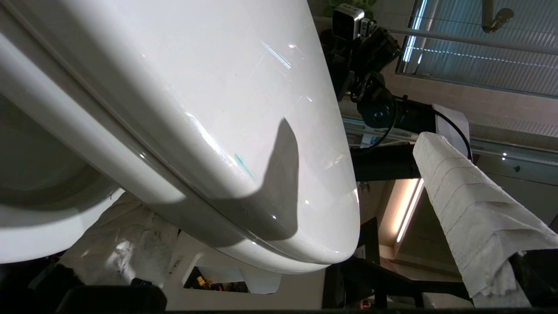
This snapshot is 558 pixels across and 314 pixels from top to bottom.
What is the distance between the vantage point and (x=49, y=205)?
0.746 feet

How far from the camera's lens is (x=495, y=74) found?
4.058 feet

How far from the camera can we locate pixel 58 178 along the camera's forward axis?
0.768ft

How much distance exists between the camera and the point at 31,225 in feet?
0.696

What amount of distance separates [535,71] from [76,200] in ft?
5.429

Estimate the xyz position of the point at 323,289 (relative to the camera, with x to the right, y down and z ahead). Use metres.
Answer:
(0.053, 0.144, 0.321)

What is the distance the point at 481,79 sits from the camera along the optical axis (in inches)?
49.54

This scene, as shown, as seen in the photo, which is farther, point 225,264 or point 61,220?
point 225,264

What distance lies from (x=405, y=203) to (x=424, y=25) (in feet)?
2.934

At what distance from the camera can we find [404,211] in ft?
5.227

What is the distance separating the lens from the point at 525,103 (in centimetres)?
125.7

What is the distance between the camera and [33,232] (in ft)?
0.706

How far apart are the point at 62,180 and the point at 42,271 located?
0.325 m

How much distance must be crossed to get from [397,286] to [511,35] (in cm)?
133.4

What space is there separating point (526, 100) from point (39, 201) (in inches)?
66.56

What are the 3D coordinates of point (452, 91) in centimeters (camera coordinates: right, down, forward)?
(81.7, -32.9, 130.3)

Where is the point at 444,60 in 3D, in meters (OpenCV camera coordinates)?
(0.749, -0.458, 1.256)

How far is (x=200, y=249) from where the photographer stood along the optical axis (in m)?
0.448

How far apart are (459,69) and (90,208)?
4.852ft
